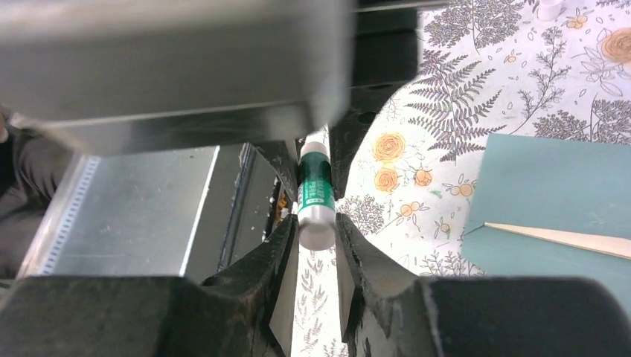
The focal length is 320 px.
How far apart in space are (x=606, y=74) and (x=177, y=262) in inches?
21.02

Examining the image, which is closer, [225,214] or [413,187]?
[413,187]

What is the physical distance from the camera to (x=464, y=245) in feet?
0.97

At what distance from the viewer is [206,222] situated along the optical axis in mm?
451

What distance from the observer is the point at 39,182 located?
814mm

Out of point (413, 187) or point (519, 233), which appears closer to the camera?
point (519, 233)

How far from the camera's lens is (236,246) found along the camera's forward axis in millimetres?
415

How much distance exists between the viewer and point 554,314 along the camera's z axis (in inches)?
1.21

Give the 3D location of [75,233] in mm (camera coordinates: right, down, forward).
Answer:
(-457, 97, 598)

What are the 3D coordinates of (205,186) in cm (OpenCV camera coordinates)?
(-16.9, 0.6, 48.1)

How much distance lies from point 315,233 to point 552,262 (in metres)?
0.23

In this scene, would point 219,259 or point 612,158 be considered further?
point 219,259

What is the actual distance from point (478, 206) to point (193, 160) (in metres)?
0.42

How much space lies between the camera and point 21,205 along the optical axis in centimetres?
79.9

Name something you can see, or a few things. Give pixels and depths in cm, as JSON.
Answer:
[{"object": "letter", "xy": [565, 238], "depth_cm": 26.3}, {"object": "teal envelope", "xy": [551, 190], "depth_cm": 28.1}]

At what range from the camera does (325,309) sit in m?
0.33

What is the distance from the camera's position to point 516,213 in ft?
0.94

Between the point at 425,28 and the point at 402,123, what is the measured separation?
0.458 ft
